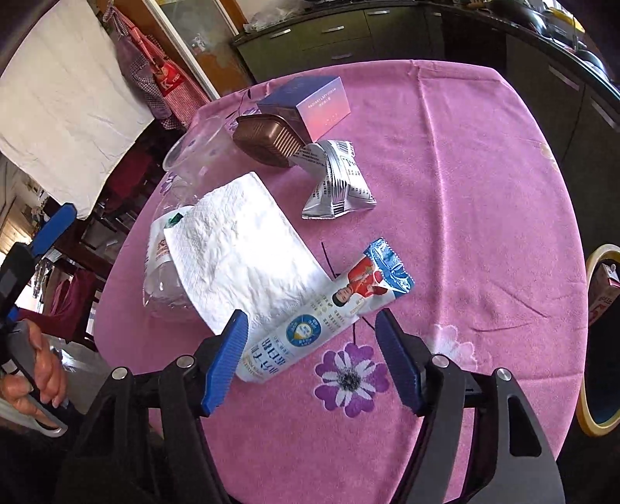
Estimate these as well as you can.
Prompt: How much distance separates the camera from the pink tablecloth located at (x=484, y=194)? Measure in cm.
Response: 15.6 cm

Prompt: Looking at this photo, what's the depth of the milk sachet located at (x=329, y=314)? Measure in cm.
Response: 13.3 cm

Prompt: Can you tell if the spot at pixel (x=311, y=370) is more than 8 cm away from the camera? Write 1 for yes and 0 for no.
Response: 1

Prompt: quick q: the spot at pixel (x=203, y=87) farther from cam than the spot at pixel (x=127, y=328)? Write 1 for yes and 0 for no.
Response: 1

